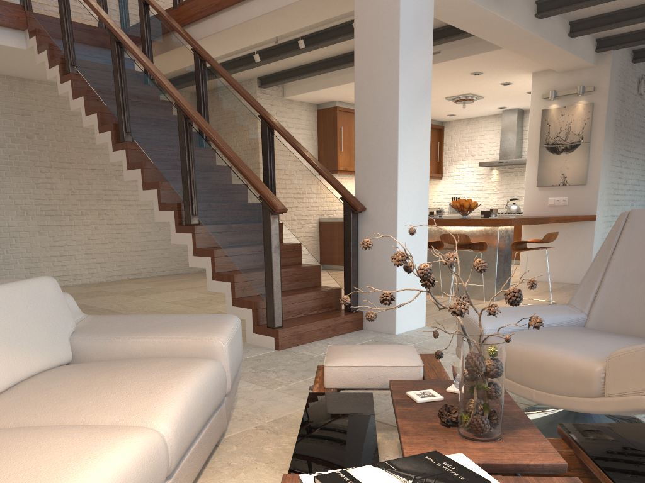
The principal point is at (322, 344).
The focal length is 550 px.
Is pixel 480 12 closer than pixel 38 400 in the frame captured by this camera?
No

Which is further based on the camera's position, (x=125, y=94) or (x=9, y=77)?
(x=9, y=77)

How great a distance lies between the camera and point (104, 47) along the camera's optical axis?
16.9ft

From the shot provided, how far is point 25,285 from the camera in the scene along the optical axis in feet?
7.35

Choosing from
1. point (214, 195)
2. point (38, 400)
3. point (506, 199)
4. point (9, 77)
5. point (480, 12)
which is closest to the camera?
point (38, 400)

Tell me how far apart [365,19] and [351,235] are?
1.64 meters

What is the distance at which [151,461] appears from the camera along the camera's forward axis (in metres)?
1.51

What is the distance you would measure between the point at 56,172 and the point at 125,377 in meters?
7.23

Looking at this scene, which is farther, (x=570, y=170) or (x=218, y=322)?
(x=570, y=170)

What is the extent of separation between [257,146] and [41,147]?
427 centimetres

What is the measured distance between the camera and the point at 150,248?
9.19 meters

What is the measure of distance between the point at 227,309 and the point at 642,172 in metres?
7.29

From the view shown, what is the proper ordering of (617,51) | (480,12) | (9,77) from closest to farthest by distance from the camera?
(480,12), (617,51), (9,77)

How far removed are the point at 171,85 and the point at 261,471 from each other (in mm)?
3706

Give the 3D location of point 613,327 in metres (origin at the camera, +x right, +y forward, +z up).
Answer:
(1.44, 2.71, 0.08)

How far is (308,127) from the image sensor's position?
9296mm

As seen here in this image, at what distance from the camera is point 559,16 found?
594 centimetres

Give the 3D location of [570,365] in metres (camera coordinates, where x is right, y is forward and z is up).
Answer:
(0.99, 2.19, -0.09)

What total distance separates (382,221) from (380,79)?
1072 millimetres

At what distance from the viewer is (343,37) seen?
609cm

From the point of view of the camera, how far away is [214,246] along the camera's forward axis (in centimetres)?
476

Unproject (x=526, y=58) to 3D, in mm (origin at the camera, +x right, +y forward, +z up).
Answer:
(2408, 6468, 3369)

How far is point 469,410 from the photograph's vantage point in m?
1.48
